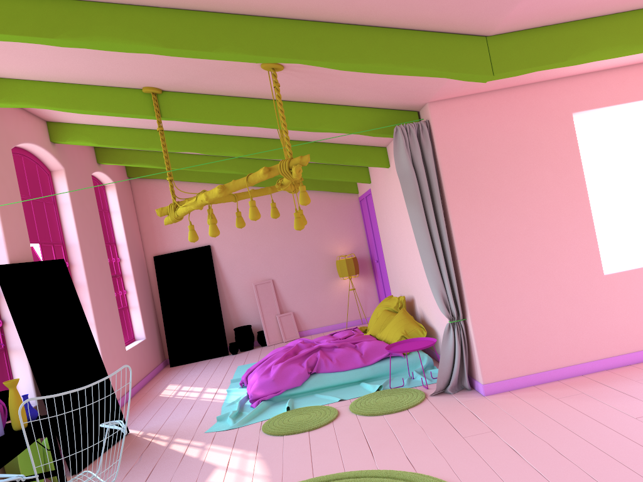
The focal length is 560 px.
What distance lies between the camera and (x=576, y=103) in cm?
554

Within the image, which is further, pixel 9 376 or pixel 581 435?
pixel 9 376

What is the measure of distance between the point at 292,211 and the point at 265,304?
6.47 ft

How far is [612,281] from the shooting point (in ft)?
18.2

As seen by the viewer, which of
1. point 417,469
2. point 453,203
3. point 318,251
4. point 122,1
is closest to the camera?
point 122,1

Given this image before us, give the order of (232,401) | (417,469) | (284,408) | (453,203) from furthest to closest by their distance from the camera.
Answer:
1. (232,401)
2. (284,408)
3. (453,203)
4. (417,469)

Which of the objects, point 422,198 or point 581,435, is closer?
point 581,435

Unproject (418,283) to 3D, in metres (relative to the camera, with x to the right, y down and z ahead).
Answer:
(1.30, 0.48, 7.45)

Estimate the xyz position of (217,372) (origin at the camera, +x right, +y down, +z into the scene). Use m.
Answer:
(-1.75, 2.10, 9.36)

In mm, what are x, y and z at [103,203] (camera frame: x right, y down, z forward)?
(-3903, -795, 9960)

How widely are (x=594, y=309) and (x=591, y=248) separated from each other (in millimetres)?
606

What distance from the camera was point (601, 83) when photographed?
5550 millimetres

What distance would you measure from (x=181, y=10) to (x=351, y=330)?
18.6 feet

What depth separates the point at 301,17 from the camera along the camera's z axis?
3.67 meters

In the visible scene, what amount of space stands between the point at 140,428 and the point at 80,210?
132 inches

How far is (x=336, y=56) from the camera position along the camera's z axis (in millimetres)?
3702

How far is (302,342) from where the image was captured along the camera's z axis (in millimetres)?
7811

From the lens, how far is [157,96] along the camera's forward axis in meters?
5.63

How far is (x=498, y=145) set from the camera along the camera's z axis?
549 cm

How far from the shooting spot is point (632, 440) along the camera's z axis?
12.8ft

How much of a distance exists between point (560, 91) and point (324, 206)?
20.9 ft

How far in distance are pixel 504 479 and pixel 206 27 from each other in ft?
11.7

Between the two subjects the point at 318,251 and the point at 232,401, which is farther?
the point at 318,251
